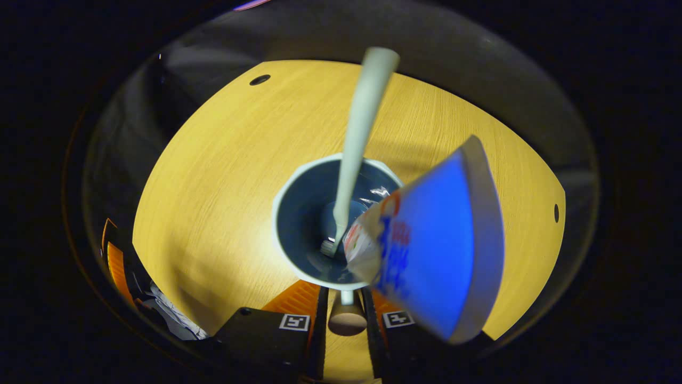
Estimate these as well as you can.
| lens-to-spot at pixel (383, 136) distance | 0.241 meters |
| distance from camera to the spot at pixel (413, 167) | 0.226 meters |
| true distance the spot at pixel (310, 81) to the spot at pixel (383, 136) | 0.228 meters |
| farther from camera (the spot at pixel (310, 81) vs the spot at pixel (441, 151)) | The spot at pixel (310, 81) |
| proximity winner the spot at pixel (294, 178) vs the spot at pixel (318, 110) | The spot at pixel (294, 178) |
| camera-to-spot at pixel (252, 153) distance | 0.239 meters |
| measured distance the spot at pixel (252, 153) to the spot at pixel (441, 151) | 0.300 meters |
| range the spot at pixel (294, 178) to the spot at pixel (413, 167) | 0.194 meters |
